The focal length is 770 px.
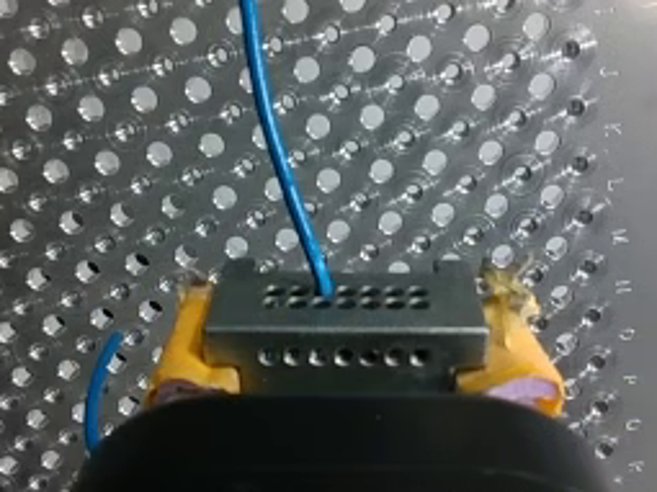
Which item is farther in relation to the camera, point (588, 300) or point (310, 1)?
point (588, 300)

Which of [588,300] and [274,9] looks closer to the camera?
[274,9]

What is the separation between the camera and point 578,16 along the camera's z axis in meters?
0.290

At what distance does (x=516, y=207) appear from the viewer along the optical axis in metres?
0.312

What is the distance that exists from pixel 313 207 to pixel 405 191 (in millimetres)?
38

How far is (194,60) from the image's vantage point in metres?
0.304

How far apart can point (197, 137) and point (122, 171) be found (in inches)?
1.34

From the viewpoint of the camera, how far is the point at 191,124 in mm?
311

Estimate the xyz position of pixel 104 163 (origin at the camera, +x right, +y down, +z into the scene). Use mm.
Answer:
(-91, -33, 319)

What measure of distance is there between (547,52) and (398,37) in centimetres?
5.7

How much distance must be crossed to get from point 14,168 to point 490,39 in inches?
7.72

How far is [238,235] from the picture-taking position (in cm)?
32.3

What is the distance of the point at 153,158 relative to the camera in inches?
12.46

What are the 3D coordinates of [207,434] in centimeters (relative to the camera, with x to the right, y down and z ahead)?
(-1.3, 2.1, 8.4)

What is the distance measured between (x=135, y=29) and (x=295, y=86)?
64 millimetres

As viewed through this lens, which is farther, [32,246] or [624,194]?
[32,246]

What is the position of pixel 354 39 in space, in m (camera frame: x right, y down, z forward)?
(0.010, -0.078, 0.298)

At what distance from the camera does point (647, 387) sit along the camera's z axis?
0.331m

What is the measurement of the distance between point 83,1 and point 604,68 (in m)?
0.198

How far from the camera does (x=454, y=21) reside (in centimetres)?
29.4

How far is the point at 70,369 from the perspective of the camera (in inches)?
13.68
